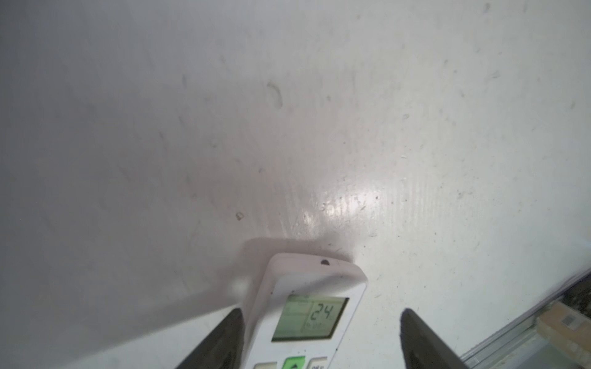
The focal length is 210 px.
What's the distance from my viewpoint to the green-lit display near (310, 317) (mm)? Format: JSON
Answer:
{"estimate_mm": 103}
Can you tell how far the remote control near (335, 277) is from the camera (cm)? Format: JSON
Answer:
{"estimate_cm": 10.1}
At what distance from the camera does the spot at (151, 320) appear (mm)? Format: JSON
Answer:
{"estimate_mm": 90}
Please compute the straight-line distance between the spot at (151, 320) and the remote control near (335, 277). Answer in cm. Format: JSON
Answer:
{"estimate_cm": 8.3}
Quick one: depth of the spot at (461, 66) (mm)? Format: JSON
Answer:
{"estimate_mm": 104}
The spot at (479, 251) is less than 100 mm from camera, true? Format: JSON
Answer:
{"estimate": false}
